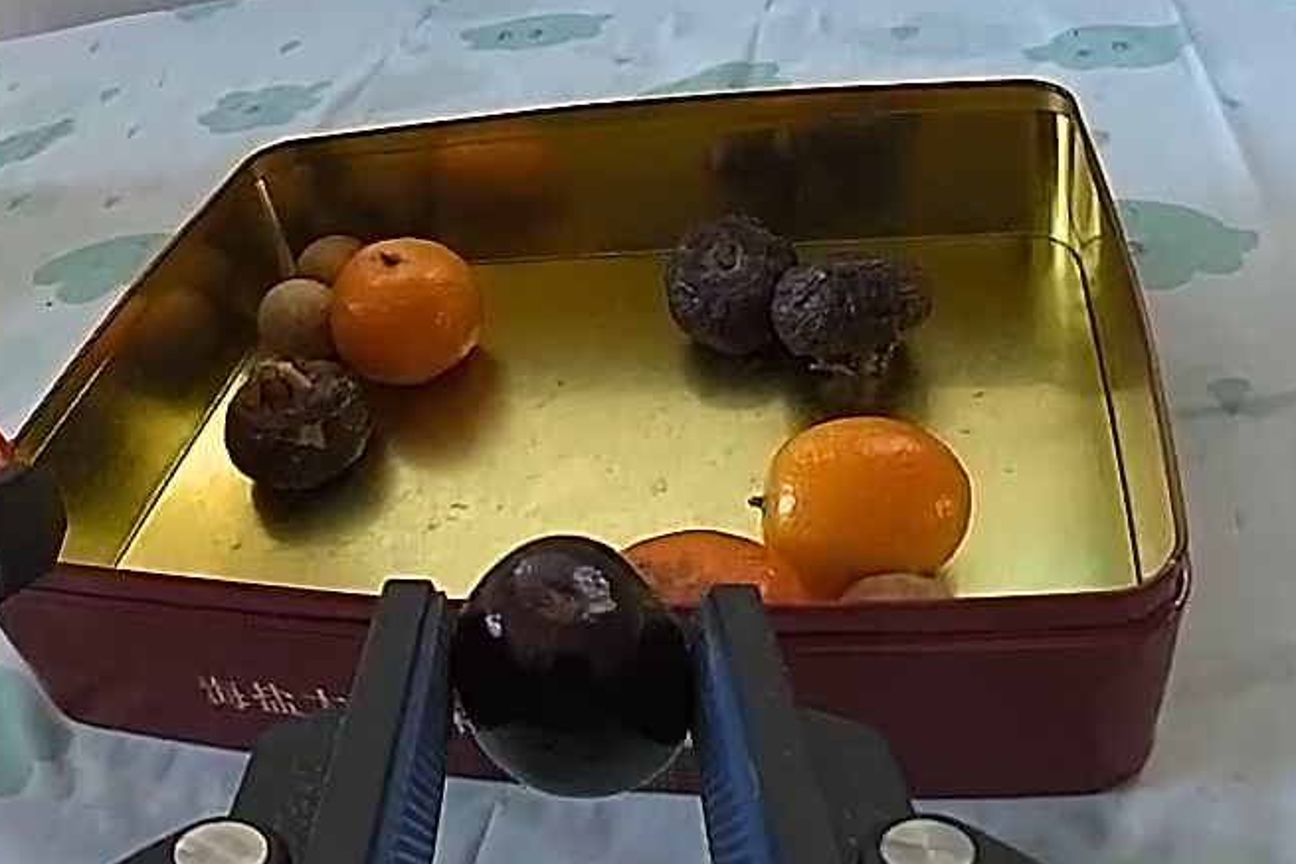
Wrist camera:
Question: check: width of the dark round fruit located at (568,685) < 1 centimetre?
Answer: No

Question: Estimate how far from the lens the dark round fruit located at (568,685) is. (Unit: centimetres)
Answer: 11.2 centimetres

